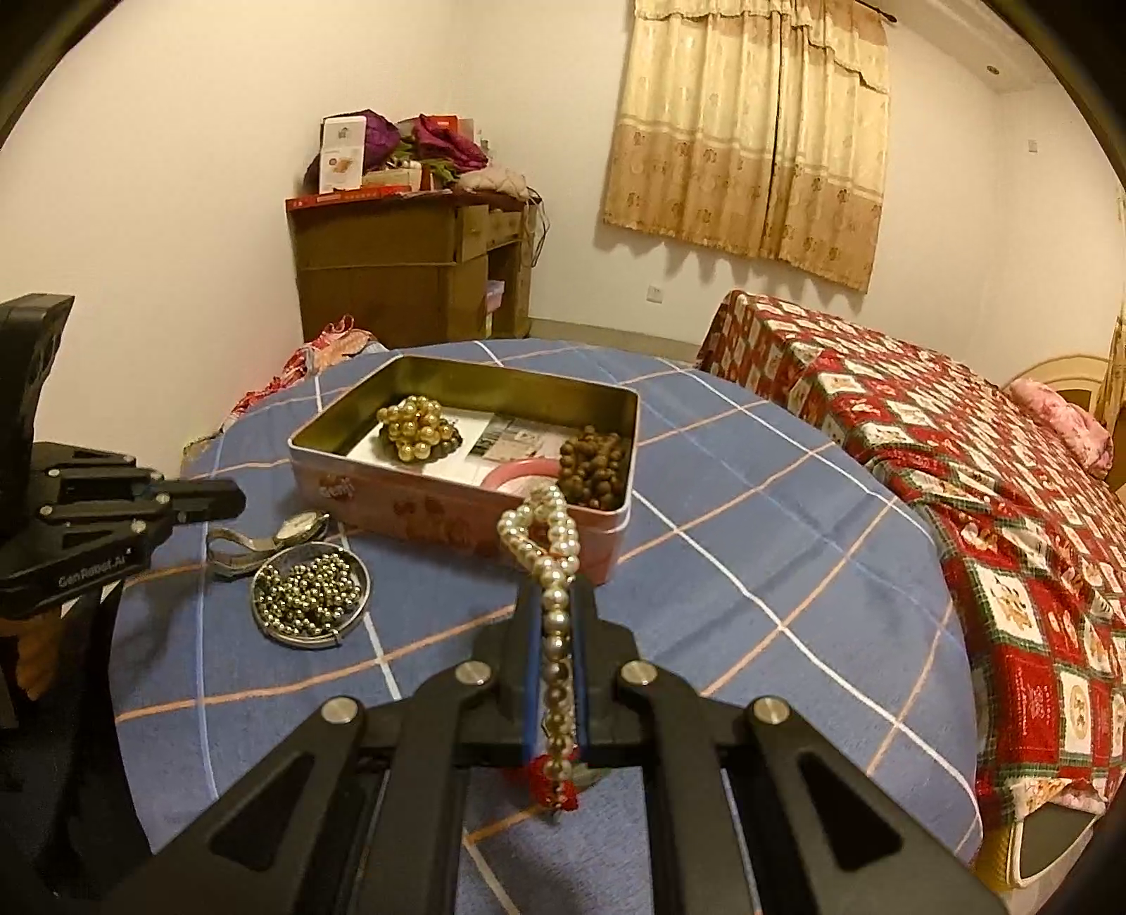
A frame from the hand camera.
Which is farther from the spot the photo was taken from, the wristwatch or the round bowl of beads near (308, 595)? The wristwatch.
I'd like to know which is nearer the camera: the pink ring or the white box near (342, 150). The pink ring.
